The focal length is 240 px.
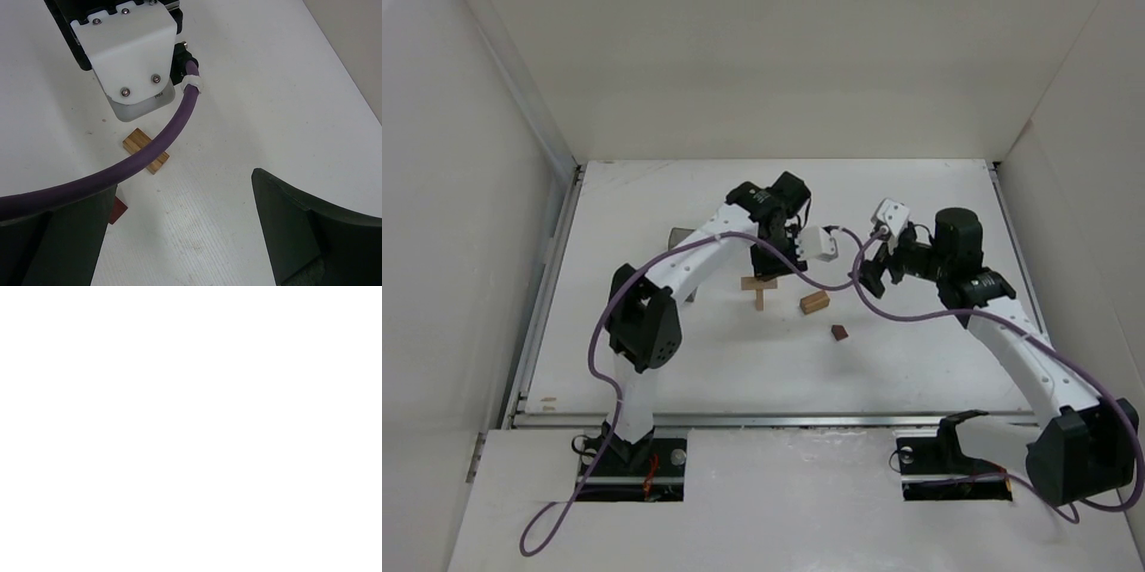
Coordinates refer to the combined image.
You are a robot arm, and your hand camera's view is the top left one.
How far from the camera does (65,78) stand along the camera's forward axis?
345 millimetres

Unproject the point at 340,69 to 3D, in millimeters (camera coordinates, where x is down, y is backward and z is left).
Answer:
(-155, -482, -307)

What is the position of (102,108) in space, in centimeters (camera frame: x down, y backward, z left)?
(-5.4, -34.6, 13.1)

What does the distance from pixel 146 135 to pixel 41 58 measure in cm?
19.9

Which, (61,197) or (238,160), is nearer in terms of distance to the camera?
(61,197)

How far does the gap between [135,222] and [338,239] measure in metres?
0.287

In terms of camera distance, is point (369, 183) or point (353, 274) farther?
point (369, 183)

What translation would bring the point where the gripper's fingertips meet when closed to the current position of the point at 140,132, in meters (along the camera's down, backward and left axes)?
(-0.035, -0.170, 0.065)

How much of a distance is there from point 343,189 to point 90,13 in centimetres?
44.5

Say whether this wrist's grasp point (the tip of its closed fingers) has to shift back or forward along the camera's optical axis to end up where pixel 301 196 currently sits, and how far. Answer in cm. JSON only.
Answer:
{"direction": "back", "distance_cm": 5.4}

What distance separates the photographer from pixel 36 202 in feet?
0.245

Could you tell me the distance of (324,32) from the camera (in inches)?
19.55

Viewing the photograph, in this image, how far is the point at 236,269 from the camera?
32.6cm

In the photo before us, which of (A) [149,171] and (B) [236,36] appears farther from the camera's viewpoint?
(B) [236,36]

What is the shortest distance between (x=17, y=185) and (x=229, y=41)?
1.317 ft

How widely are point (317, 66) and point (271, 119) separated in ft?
0.568

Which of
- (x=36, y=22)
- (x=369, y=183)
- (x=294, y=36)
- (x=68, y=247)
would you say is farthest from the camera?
(x=294, y=36)

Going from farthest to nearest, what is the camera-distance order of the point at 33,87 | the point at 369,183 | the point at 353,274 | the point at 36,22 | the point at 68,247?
the point at 369,183
the point at 36,22
the point at 33,87
the point at 68,247
the point at 353,274

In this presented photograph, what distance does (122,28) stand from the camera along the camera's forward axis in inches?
5.29

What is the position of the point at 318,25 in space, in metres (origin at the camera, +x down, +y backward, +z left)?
(-0.257, -0.503, -0.274)

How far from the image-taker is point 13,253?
6.5cm

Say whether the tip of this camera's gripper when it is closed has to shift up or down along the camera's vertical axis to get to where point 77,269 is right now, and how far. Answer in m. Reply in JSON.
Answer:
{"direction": "down", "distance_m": 0.034}

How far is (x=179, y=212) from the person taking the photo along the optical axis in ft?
1.082

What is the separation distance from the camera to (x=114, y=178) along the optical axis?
87 mm

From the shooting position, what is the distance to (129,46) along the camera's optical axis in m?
0.126

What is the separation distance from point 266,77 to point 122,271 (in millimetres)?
386

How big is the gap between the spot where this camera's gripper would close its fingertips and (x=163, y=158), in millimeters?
171
